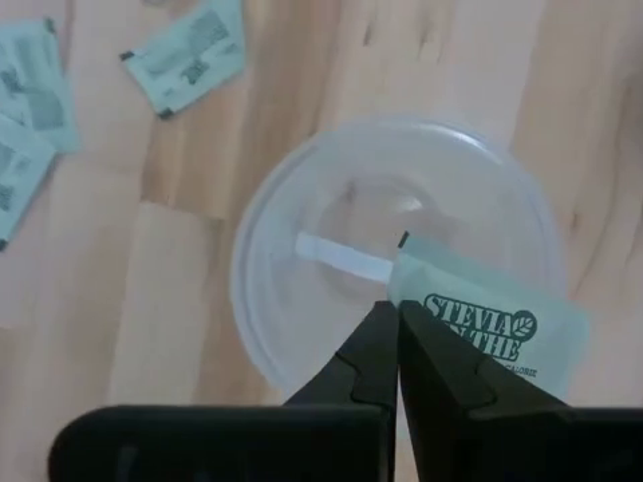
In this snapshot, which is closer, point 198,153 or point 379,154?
point 379,154

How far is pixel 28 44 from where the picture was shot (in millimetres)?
218

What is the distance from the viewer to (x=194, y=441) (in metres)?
0.037

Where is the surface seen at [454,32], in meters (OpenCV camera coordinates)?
(0.066, -0.102, 0.209)

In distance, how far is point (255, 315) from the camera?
142 mm

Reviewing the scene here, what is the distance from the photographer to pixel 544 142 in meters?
0.213

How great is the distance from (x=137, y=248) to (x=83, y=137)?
0.060m

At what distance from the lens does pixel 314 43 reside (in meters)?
0.212

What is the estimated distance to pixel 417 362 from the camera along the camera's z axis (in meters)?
0.081

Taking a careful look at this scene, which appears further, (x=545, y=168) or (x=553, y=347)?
(x=545, y=168)

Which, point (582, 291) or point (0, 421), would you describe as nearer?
point (582, 291)

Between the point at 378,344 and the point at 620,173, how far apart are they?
205mm

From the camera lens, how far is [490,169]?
136 mm

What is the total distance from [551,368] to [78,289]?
22.2 cm

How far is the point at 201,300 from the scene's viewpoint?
23.0 cm

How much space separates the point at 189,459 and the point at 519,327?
96 millimetres

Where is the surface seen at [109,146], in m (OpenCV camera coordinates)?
(-0.104, -0.046, 0.223)

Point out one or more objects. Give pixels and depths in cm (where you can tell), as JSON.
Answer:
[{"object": "clear cup", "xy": [326, 201]}, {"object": "Stevia sachet", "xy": [494, 328], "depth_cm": 10.9}]
